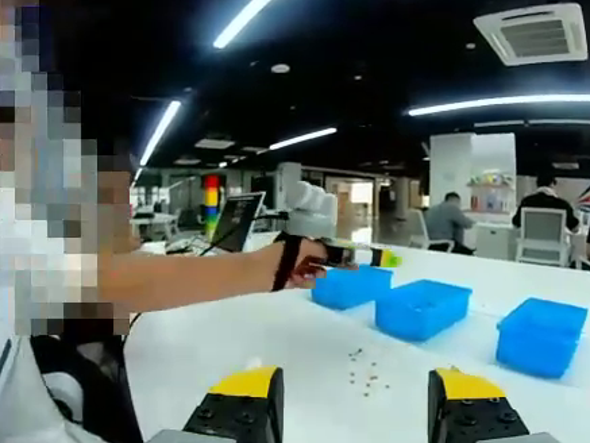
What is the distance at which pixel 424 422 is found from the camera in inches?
8.60

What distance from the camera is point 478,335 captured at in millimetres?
383

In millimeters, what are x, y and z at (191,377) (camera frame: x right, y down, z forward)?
(-151, 203, 328)

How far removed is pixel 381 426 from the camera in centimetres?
22.6

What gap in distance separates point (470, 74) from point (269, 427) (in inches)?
139.92

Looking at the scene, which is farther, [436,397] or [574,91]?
[574,91]

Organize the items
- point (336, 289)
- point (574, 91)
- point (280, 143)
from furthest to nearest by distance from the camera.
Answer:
point (280, 143), point (574, 91), point (336, 289)

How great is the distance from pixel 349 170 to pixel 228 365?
4742mm

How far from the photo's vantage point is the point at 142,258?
35.1cm

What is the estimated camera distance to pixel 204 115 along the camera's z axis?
4533 mm

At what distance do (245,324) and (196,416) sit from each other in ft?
1.514

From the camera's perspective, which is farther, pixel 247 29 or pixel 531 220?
pixel 247 29

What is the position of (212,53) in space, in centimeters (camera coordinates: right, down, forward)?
(-101.7, -187.3, 274.4)

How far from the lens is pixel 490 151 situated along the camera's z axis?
3355mm

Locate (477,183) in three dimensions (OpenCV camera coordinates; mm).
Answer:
(2602, -602, 3515)

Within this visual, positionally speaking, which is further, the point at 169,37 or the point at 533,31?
the point at 169,37

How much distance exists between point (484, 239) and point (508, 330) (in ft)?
10.188

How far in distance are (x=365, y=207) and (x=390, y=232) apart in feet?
2.045

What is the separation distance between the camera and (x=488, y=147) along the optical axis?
3.397 m

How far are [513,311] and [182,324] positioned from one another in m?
0.594

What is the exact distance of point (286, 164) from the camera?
17.644 ft

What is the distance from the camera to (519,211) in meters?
2.052

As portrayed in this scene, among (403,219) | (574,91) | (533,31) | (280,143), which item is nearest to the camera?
(533,31)
